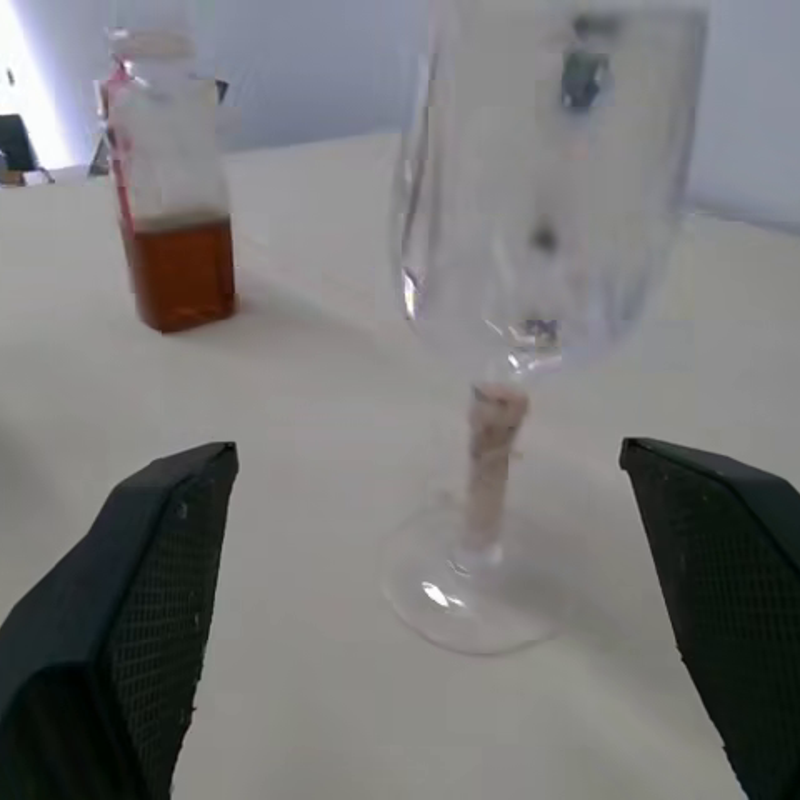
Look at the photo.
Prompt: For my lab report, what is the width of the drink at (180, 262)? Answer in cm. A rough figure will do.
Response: 6 cm

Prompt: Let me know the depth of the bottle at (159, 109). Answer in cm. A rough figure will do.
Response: 34 cm

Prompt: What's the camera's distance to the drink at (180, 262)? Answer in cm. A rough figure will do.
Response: 38 cm

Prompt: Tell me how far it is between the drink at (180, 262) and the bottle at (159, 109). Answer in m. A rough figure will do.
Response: 0.08 m

